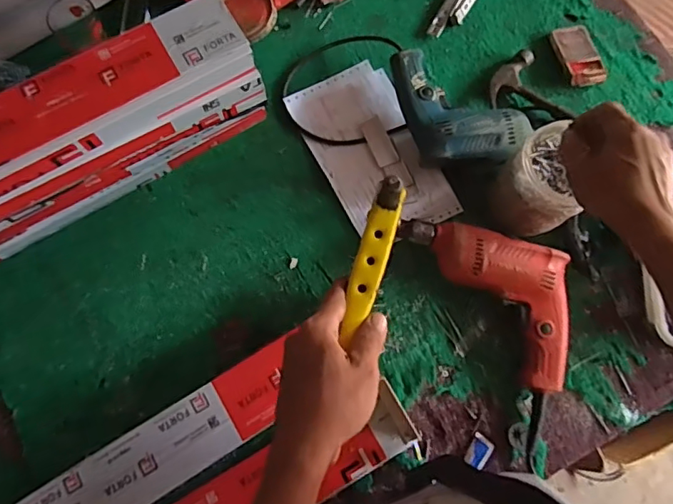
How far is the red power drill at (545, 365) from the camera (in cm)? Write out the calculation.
Edges: (398, 230), (533, 468)
Real size ~ 33.1 cm
Size in the image = sqrt((533 - 398)**2 + (468 - 230)**2) = 274 px
Focal length ~ 530 px
Distance from the camera = focal length * real size / size in the image = 530 * 33.1 / 274 = 64.0 cm
